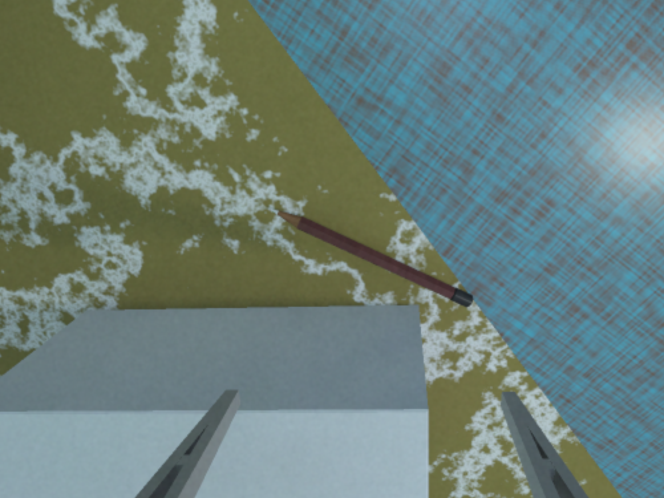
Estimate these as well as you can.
the depth at the pencil at (377, 258)? Answer in a sentence.
From the look of it, the pencil at (377, 258) is 22.1 cm from the camera.

Depth estimate for point (11, 77), please. Answer in a sentence.
From the viewpoint of this photo, point (11, 77) is 21.9 cm away.

What's the camera depth reading for point (310, 79)? Answer in a sentence.
The estimated depth of point (310, 79) from the camera is 19.9 cm.

What depth does the camera see the box at (278, 466) at? Tell me briefly.
The box at (278, 466) sits 18.4 cm from the camera.

Guess how far point (254, 308) is from the lens. Tell me briefly.
Point (254, 308) has a depth from the camera of 24.9 cm.

Depth to point (494, 312), please. Tell me briefly.
Point (494, 312) is at a depth of 23.2 cm.

